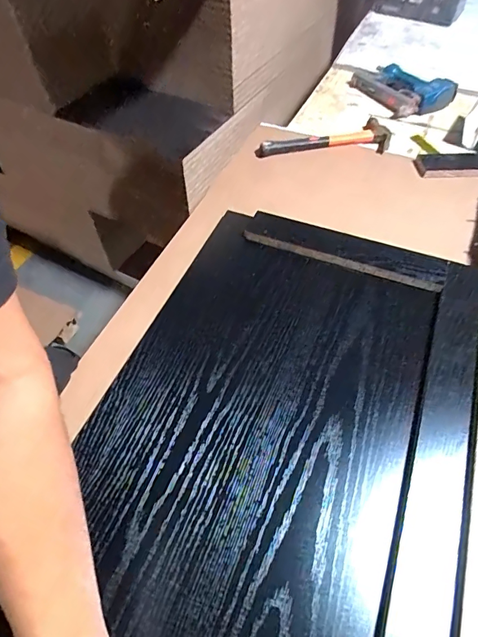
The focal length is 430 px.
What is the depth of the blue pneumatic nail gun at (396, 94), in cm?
82.3
